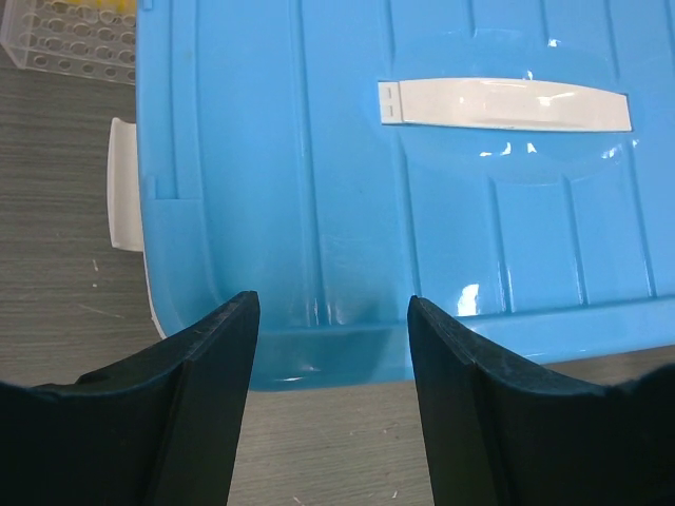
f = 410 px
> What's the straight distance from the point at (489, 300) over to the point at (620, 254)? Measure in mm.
81mm
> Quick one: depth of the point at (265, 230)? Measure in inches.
7.0in
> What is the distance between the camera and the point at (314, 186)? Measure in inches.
7.4in
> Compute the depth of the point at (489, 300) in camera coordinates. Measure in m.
0.195m
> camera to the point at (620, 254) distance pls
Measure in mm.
213mm
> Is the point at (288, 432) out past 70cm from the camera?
no
